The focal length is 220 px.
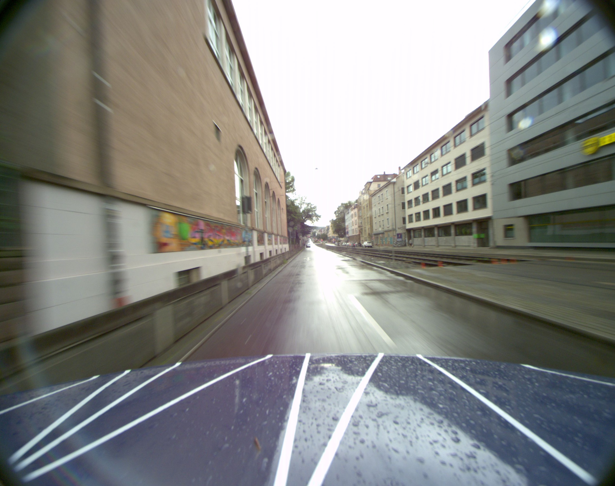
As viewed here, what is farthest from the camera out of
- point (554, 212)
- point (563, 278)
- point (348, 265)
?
point (554, 212)

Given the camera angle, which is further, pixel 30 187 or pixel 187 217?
pixel 187 217

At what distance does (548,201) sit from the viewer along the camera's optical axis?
1613 centimetres

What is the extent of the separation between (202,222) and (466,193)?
1275 inches

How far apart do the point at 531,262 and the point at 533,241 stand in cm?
1396

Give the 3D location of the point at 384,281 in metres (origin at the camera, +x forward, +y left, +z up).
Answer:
(7.92, -2.76, -1.31)

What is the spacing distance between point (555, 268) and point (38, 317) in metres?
14.4

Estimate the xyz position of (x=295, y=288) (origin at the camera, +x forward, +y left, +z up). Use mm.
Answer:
(8023, 470, -1604)

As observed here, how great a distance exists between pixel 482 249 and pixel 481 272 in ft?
60.8

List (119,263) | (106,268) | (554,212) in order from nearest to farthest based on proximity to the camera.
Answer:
1. (106,268)
2. (119,263)
3. (554,212)

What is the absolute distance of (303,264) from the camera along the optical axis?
56.8 ft

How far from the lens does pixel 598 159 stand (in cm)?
1395

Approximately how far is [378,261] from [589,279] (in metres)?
8.53

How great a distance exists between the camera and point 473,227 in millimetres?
27761

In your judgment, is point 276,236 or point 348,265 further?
point 276,236

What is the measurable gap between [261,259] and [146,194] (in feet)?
44.3

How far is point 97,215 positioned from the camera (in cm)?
426

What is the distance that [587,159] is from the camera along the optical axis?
13774mm

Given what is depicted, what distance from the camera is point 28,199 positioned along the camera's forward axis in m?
3.23

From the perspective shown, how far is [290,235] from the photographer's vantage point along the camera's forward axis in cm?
4590

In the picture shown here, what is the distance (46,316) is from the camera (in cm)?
329

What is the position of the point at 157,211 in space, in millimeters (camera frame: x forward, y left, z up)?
(5828, 4084, 922)

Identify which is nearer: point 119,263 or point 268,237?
point 119,263
